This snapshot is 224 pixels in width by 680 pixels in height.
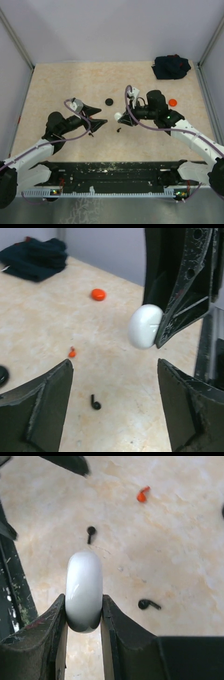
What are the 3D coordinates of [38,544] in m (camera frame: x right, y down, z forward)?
(-0.143, -0.045, 0.406)

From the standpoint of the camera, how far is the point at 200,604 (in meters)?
0.309

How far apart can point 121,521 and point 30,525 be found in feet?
0.623

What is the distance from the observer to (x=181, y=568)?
0.329 m

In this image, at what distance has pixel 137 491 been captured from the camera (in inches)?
15.19

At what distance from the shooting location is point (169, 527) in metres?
0.352

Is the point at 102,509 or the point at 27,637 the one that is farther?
the point at 102,509

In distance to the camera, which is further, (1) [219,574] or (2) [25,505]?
(2) [25,505]

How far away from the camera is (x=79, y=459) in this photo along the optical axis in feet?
0.512

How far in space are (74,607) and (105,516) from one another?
30.1 centimetres

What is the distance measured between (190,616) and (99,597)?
233 mm

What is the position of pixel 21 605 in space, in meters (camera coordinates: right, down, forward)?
(-0.172, 0.071, 0.391)

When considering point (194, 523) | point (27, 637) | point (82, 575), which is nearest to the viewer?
point (27, 637)

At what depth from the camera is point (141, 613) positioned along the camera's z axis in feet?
1.062

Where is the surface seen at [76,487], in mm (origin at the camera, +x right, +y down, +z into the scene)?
(-72, -161, 423)

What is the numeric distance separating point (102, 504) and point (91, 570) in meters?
0.307

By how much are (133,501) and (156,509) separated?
45mm

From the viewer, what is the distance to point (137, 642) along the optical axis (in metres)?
0.071

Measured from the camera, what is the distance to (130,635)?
0.079m

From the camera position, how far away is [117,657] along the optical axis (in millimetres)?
70

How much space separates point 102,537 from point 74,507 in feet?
0.301

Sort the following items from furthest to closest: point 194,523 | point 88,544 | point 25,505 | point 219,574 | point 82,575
point 25,505
point 88,544
point 194,523
point 219,574
point 82,575

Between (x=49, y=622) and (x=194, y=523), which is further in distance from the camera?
(x=194, y=523)
